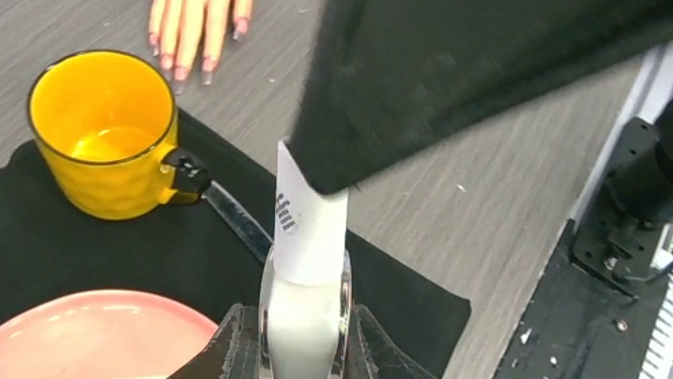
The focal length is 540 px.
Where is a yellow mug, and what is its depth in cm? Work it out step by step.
Position in the image: (103, 110)
Edge pixels: (76, 54), (145, 212)
Apparent size = sqrt((145 - 76)^2 + (212 - 54)^2) = 172 px
Actual size ≈ 11.1 cm
Distance from the camera = focal length * actual size / apparent size = 540 * 11.1 / 172 = 34.8 cm
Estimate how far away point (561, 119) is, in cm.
53.2
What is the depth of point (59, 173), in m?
0.33
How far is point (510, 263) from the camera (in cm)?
45.0
